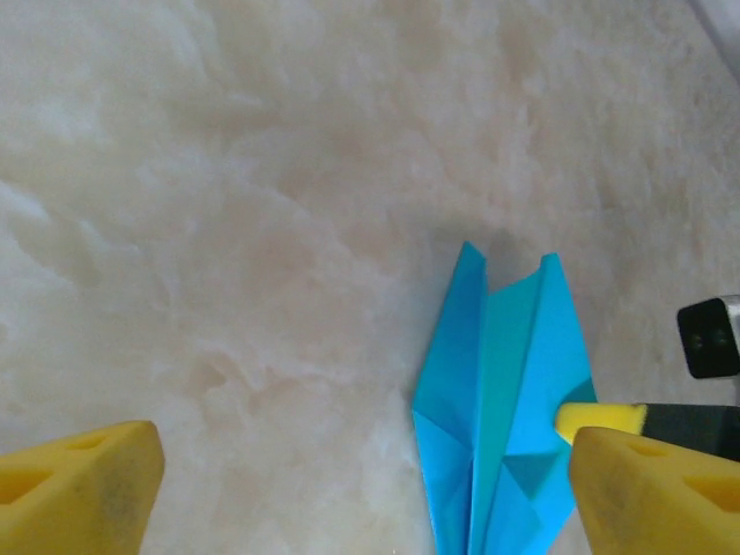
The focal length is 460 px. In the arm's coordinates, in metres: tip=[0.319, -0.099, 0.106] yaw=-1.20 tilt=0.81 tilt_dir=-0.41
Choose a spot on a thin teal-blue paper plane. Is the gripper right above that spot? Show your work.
Thin teal-blue paper plane: pixel (507, 359)
Going straight down, the gripper lands at: (215, 390)
Offset right in the image ≈ 0.134 m
Offset up in the image ≈ 0.008 m
Image right, in the arm's axes = (cos(yaw), sin(yaw)) = (cos(-1.20), sin(-1.20)) = (0.362, -0.932)
Image up, in the arm's axes = (-sin(yaw), cos(yaw)) = (0.932, 0.362)
Move = offset right * image right + offset up * image up = 0.134 * (0.362, -0.932) + 0.008 * (0.932, 0.362) = (0.056, -0.122) m
New position = tip + move = (0.319, -0.099) + (0.056, -0.122) = (0.375, -0.221) m
Length of the move = sqrt(0.056^2 + (-0.122)^2) = 0.134 m
Lined up (within 0.02 m)? 0.134 >= 0.02, so no
